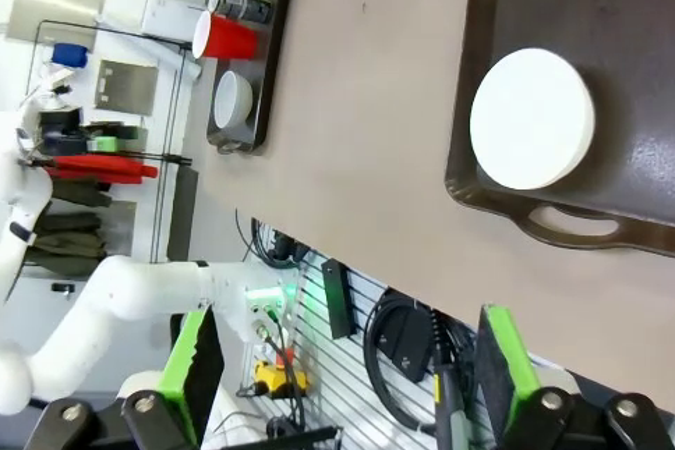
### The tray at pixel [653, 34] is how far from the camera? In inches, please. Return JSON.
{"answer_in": 13.2}

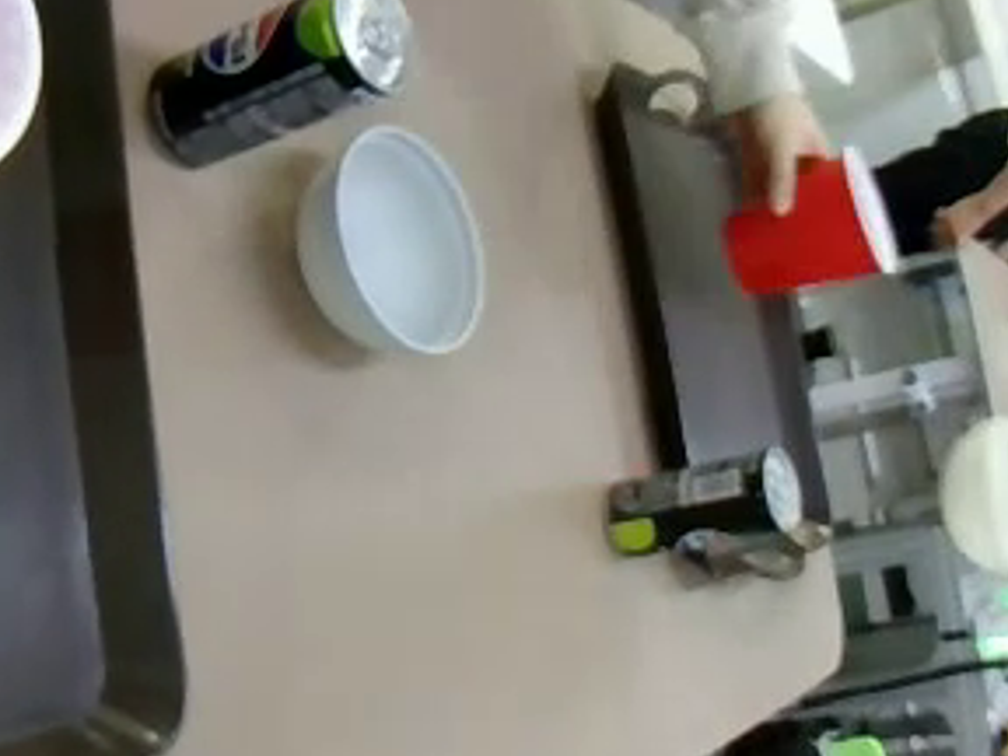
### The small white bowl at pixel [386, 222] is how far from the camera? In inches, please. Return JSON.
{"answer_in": 24.9}

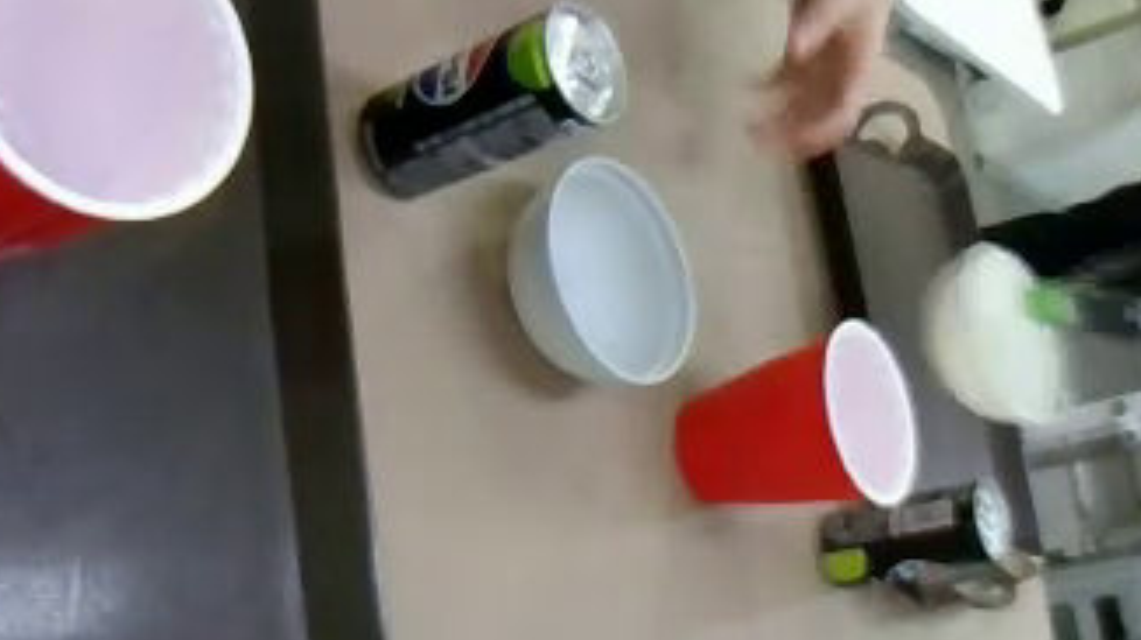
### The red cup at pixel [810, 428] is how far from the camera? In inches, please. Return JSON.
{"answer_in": 24.6}

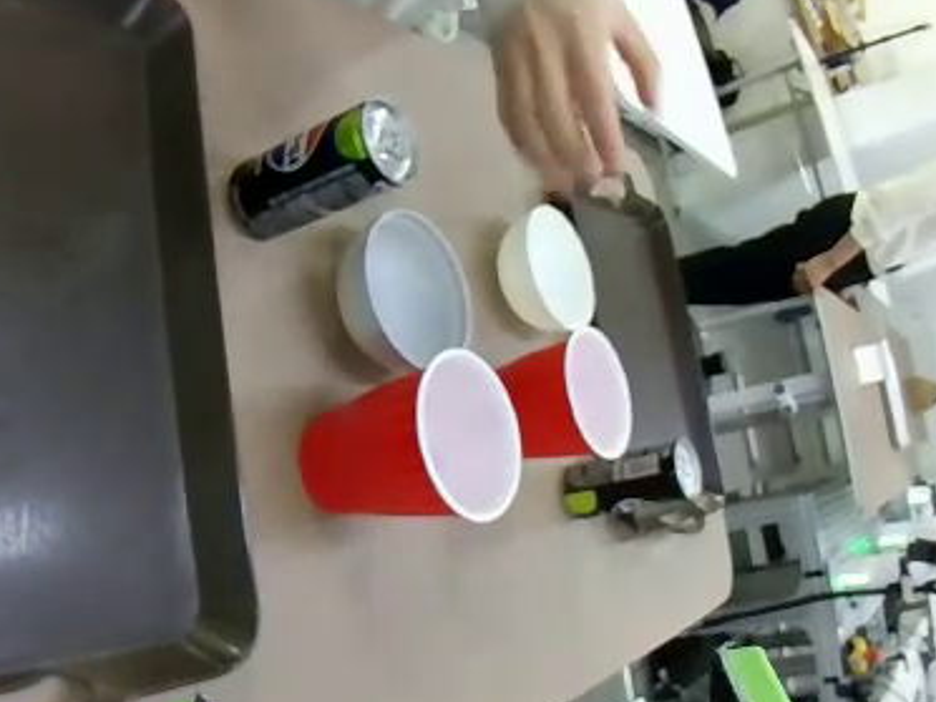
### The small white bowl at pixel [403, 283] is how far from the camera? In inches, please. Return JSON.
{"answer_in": 25.0}

